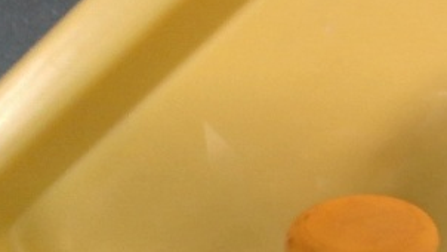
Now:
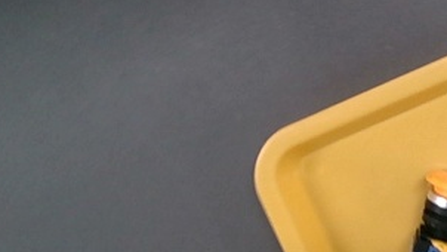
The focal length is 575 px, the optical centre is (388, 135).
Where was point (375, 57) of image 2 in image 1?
out of view
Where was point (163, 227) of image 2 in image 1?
out of view
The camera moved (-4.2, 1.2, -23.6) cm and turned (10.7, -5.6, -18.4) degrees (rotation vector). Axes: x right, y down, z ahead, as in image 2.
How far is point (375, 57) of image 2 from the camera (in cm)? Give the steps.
In image 1: out of view, so can't triangulate
Depth by eye ≈ 40.6 cm
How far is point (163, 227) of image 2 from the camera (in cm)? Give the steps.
In image 1: out of view, so can't triangulate
Depth by eye ≈ 43.2 cm
